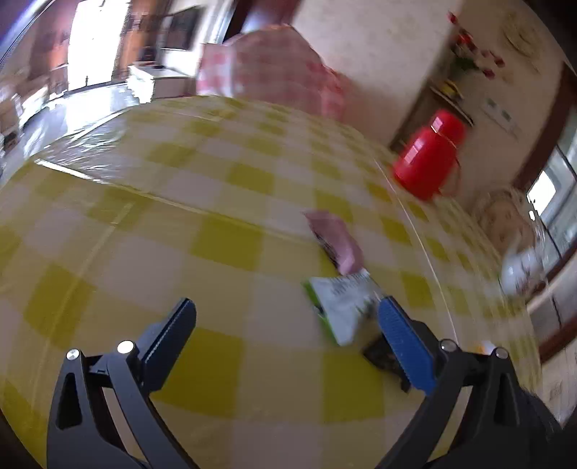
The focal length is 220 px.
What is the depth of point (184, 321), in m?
0.09
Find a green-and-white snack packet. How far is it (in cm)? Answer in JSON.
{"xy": [339, 307], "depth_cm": 16.9}
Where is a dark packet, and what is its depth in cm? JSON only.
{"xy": [383, 354], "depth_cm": 15.3}
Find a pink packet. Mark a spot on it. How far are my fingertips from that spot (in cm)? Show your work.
Where the fingertips would meet: pixel (287, 294), depth ~ 13.1 cm
Pink packet: pixel (336, 238), depth ~ 21.8 cm
Forward = object depth - fingertip depth = 21.8 - 13.1 = 8.7 cm
Right of the fingertips ~ 4.9 cm
Down from the fingertips ~ -3.3 cm
Distance = sqrt(forward**2 + right**2 + down**2) = sqrt(8.7**2 + 4.9**2 + (-3.3)**2) = 10.5 cm
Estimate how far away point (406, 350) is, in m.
0.08
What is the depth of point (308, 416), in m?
0.11
